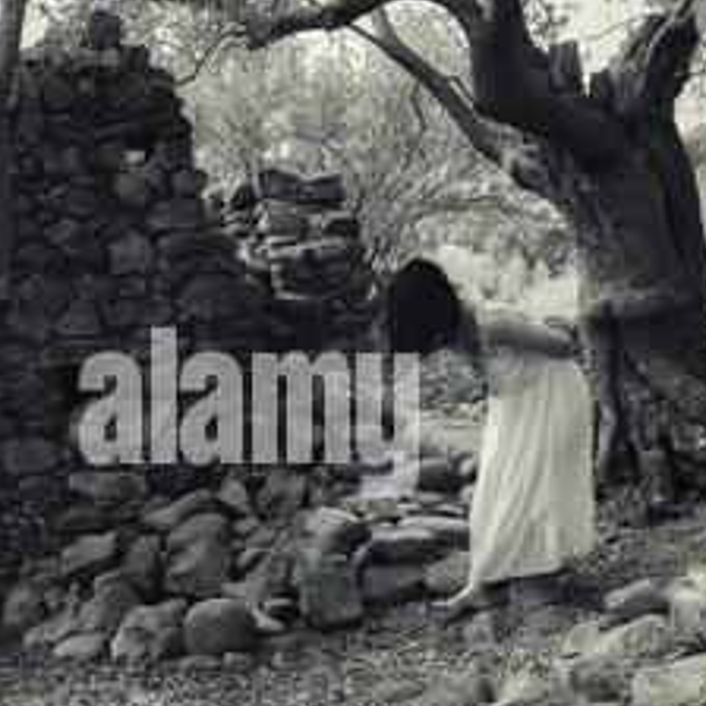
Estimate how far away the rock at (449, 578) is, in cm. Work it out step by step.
Endpoints: (450, 552), (450, 596)
True size ≈ 25.2 cm
Apparent size = 596 - 552 = 44 px
Focal length ≈ 990 px
Depth = focal length · true size / apparent size = 990 · 25.2 / 44 = 567.0 cm
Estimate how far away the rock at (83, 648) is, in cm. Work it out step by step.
Endpoints: (51, 649), (108, 649)
True size ≈ 33.3 cm
Apparent size = 108 - 51 = 57 px
Depth = focal length · true size / apparent size = 990 · 33.3 / 57 = 578.4 cm
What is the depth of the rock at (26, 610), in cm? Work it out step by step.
Endpoints: (23, 582), (22, 631)
True size ≈ 32.6 cm
Apparent size = √((23 - 22)² + (631 - 582)²) = 49 px
Depth = focal length · true size / apparent size = 990 · 32.6 / 49 = 658.7 cm
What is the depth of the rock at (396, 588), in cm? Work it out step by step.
Endpoints: (361, 585), (424, 586)
True size ≈ 36.5 cm
Apparent size = √((424 - 361)² + (586 - 585)²) = 63 px
Depth = focal length · true size / apparent size = 990 · 36.5 / 63 = 573.6 cm
